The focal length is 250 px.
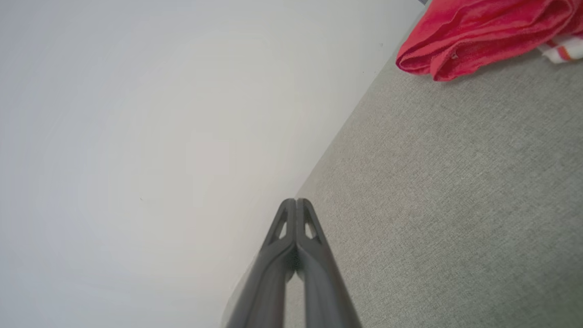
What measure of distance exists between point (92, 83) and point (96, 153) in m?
0.194

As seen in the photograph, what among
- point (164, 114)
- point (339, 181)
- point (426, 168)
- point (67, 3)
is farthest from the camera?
point (164, 114)

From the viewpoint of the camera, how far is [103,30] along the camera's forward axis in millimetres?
483

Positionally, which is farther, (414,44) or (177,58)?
(177,58)

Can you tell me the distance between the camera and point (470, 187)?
0.168m

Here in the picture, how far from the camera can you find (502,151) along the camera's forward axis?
0.517 ft

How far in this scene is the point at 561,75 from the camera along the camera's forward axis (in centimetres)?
14.2

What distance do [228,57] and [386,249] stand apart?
1.656 feet

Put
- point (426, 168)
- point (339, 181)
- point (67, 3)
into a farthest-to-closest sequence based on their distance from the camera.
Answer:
point (67, 3) > point (339, 181) > point (426, 168)

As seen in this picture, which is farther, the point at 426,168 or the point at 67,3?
the point at 67,3

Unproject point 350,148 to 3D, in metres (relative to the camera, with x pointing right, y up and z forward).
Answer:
(0.081, 0.021, 0.342)

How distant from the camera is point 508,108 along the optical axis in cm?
16.5

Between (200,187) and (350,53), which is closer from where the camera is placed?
(350,53)

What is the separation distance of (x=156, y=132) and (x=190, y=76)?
0.571ft

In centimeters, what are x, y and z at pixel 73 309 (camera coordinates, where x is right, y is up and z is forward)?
(-86.8, -58.3, 97.0)

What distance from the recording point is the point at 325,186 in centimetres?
36.5

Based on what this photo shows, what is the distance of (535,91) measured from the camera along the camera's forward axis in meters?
0.153

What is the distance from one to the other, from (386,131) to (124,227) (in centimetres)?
85.1

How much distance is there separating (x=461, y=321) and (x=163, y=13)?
2.049 ft

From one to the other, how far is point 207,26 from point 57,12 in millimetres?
271

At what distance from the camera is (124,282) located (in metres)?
0.940

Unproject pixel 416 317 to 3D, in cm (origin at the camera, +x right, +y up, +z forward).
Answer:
(8.5, -10.4, 16.7)

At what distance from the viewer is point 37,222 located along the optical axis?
0.743 meters
